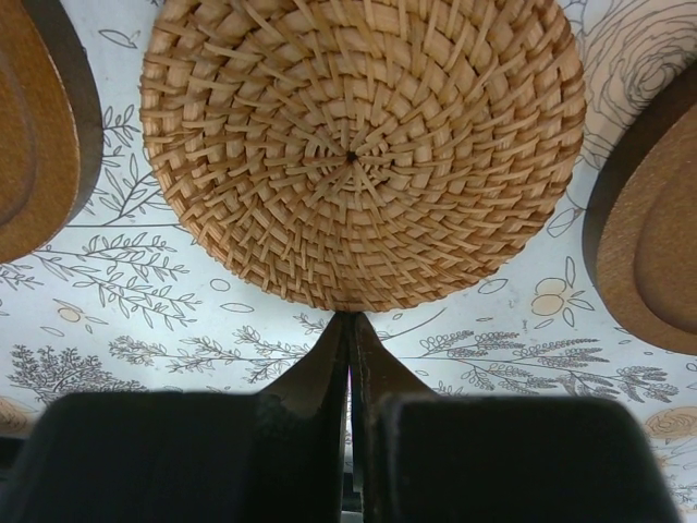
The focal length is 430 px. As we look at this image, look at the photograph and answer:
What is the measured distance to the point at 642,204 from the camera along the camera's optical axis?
0.105 metres

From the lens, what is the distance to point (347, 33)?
0.089 m

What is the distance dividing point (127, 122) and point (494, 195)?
95 mm

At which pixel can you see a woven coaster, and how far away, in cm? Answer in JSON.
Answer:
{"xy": [354, 142], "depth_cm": 10.4}

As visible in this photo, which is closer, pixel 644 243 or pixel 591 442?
pixel 591 442

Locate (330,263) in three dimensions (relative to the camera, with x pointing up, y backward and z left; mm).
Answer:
(1, -127, 6)

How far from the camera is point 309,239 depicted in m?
0.121

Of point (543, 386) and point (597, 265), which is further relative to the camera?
point (543, 386)

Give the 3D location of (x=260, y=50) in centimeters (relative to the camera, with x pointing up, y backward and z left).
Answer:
(4.7, -9.3, 2.0)

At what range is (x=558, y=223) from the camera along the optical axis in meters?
0.122

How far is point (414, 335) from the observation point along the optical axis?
0.154m

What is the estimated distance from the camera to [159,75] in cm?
9.5

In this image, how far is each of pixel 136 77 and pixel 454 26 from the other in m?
0.073

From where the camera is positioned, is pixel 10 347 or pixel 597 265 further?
pixel 10 347

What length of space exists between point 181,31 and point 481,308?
0.117 meters

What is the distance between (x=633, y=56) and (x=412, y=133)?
51 mm

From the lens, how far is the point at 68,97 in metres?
0.093

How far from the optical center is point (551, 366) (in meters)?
0.163
